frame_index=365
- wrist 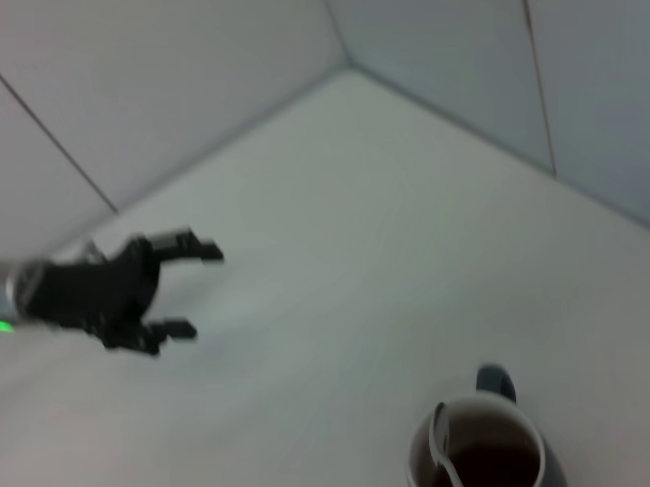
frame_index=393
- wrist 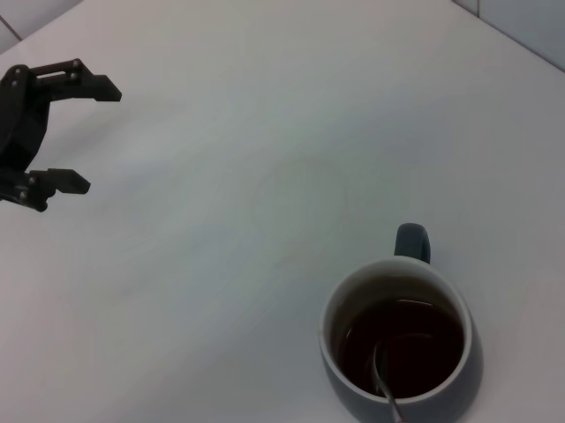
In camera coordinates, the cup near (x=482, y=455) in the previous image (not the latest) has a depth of 41 cm.
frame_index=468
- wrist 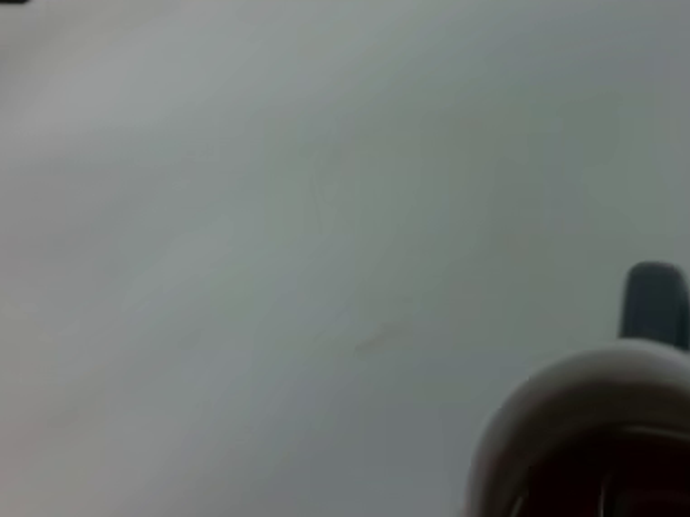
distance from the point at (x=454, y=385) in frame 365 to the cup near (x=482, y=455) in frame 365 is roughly 8 cm
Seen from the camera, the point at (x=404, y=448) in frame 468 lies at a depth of 37 cm.
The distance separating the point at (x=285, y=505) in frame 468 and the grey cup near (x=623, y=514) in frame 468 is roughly 11 cm.
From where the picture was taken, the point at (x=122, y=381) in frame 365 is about 62 cm away.
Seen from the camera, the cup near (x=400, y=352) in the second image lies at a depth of 35 cm.
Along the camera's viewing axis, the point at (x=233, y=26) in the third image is 49 cm out.
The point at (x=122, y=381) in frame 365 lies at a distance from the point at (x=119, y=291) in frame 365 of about 19 cm.
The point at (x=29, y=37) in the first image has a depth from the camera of 70 cm.
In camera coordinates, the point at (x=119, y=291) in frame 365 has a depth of 46 cm.
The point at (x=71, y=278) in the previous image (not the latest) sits 46 cm from the camera.
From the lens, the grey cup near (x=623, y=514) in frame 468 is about 33 cm away.
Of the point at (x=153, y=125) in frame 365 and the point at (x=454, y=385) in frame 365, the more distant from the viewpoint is the point at (x=153, y=125) in frame 365.
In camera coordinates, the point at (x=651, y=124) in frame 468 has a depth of 40 cm.
